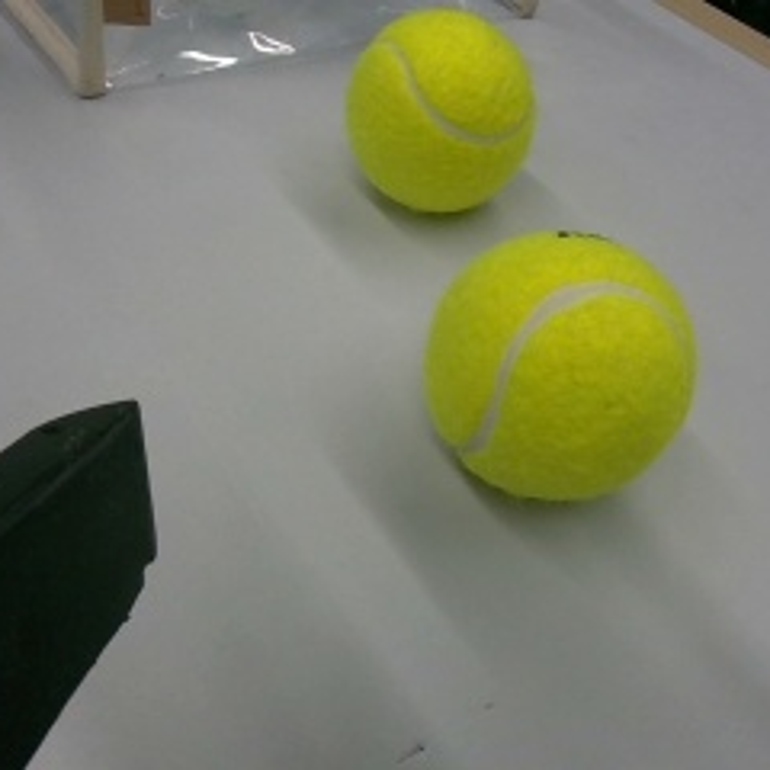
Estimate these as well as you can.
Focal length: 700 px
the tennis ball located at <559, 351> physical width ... 6 cm
